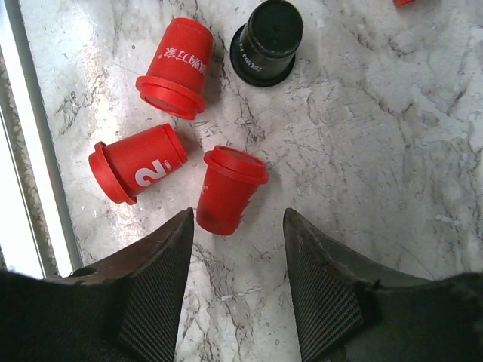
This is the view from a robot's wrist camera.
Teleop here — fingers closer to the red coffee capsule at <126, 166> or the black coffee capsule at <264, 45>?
red coffee capsule
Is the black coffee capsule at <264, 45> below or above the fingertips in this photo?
above
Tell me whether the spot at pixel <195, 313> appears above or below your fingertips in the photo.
below
